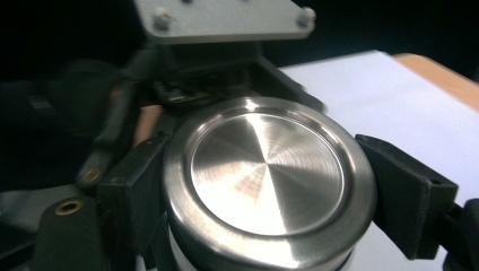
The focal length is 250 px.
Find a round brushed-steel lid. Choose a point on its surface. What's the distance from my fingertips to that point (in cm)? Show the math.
Where the fingertips would meet: pixel (258, 149), depth: about 11.2 cm
Round brushed-steel lid: pixel (270, 189), depth: about 7.2 cm
Forward = object depth - fingertip depth = 7.2 - 11.2 = -4.0 cm
Right of the fingertips: about 0.0 cm
Down from the fingertips: about 0.9 cm
Distance = sqrt(forward^2 + right^2 + down^2) = sqrt((-4.0)^2 + 0.0^2 + 0.9^2) = 4.1 cm
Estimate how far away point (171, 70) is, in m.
0.093
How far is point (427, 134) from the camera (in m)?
0.344
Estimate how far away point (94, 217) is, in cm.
5.6
